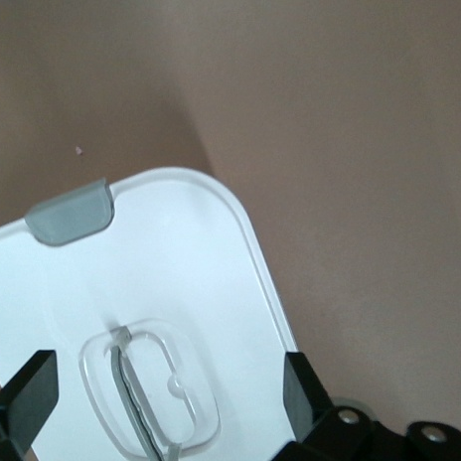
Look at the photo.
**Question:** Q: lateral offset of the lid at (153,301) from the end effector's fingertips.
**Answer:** About 0.8 in left, I think.

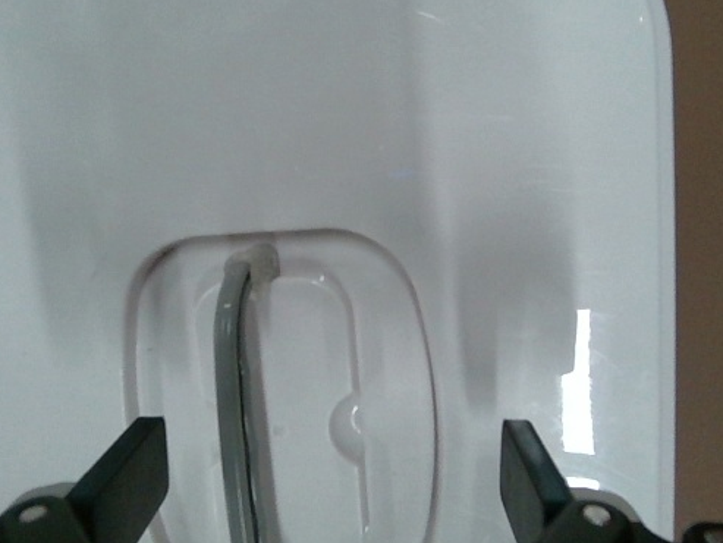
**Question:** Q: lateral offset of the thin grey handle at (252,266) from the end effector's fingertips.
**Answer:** About 1.0 in left, I think.

